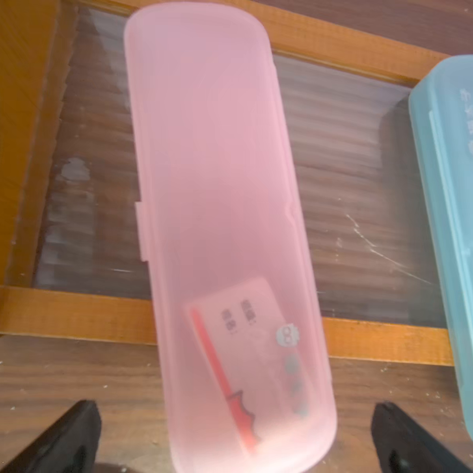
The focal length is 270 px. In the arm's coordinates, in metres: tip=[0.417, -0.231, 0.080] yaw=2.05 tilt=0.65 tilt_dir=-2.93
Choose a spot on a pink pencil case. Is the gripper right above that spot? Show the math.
Pink pencil case: pixel (250, 405)
Spot straight below the gripper: (235, 389)
Error right in the image ≈ 0.007 m
Error up in the image ≈ -0.007 m
Image right, in the arm's axes = (cos(yaw), sin(yaw)) = (cos(2.05), sin(2.05)) = (-0.461, 0.887)
Image up, in the arm's axes = (-sin(yaw), cos(yaw)) = (-0.887, -0.461)
Move = error right × image right + error up × image up = 0.007 × (-0.461, 0.887) + (-0.007) × (-0.887, -0.461) = (0.003, 0.009) m
Target = tip + move = (0.417, -0.231) + (0.003, 0.009) = (0.420, -0.222) m
Length of the move = √(0.003² + 0.009²) = 0.009 m
Lined up (within 0.02 m)? 0.009 < 0.02, so yes
